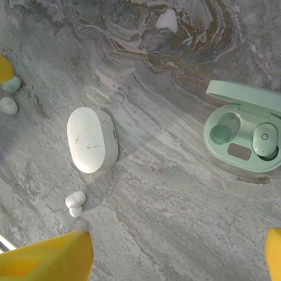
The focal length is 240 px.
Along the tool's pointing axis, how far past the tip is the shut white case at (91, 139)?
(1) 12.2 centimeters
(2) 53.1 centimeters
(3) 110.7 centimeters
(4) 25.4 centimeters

(1) 12.2 centimeters

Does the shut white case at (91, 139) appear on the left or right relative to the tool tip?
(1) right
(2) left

(2) left

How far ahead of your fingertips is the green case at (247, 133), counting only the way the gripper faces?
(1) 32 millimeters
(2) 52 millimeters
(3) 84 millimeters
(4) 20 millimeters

(3) 84 millimeters

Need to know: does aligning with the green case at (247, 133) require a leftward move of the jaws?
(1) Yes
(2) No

(2) No

